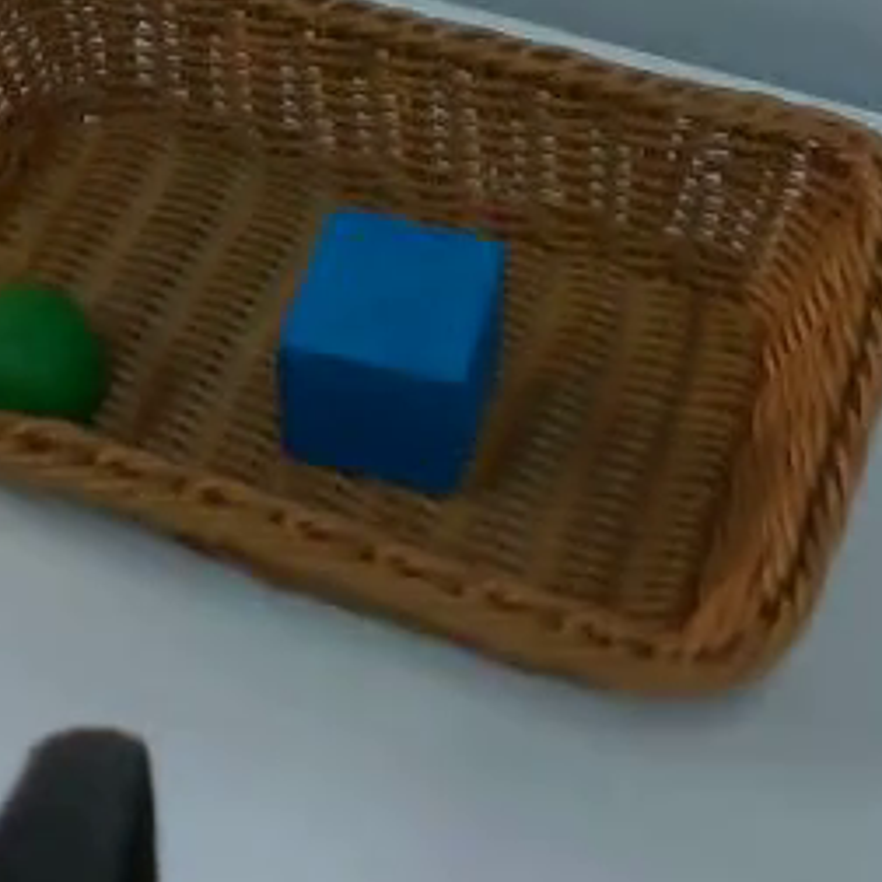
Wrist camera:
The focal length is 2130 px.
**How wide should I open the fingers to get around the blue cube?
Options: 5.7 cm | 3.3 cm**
5.7 cm

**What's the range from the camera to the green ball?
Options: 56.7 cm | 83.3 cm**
56.7 cm

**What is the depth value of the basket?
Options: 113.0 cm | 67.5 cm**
67.5 cm

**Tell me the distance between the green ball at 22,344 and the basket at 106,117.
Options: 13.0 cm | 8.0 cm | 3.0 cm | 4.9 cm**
13.0 cm

